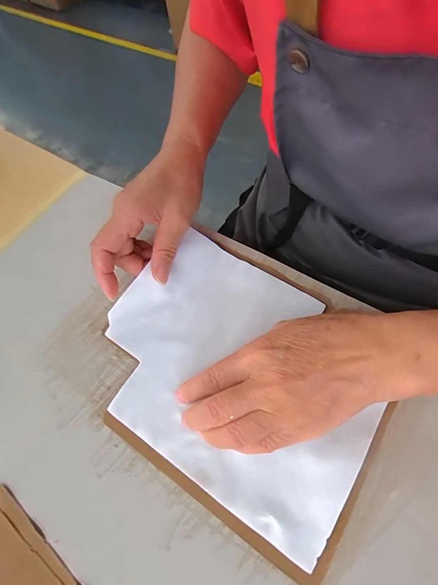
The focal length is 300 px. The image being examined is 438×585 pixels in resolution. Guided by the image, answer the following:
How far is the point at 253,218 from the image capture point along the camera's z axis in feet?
1.424

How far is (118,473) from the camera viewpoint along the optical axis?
0.234 m

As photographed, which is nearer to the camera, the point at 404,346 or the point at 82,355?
the point at 404,346

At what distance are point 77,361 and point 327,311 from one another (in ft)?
0.761

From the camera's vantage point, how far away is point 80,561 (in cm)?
21.0

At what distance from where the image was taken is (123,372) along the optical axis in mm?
269

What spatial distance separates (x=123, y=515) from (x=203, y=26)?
43.9cm

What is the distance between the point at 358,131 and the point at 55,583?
36.1cm

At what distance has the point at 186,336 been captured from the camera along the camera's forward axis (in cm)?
27.5

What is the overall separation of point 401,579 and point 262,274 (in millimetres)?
236

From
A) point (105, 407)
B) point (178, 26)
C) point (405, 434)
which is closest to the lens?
point (405, 434)

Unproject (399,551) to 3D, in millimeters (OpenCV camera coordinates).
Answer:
(120, 171, 200)

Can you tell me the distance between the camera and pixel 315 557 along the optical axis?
0.654 feet

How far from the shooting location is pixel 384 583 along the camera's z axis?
0.194 metres

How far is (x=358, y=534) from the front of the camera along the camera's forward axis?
204 millimetres

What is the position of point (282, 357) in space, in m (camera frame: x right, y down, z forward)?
(0.042, 0.043, 0.200)

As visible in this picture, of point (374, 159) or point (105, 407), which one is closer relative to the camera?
point (374, 159)

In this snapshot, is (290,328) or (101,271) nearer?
(290,328)

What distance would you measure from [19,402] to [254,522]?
214 millimetres

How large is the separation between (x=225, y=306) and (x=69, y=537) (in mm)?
208

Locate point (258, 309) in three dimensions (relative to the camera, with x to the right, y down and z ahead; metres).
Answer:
(0.037, 0.015, 0.279)

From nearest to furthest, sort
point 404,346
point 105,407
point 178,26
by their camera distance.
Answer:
point 404,346 < point 105,407 < point 178,26

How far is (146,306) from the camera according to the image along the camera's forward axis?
28.5 centimetres
